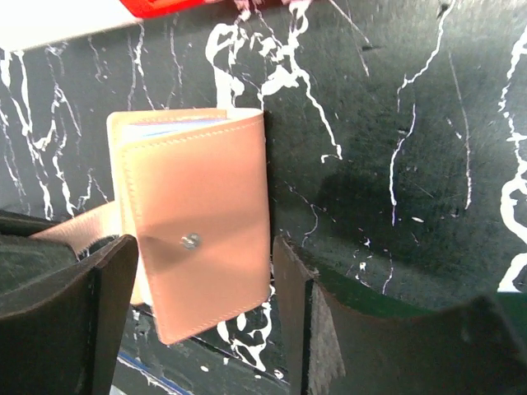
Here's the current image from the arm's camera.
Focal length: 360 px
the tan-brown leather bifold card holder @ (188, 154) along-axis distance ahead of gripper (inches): 1.2
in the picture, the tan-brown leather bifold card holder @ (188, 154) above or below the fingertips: above
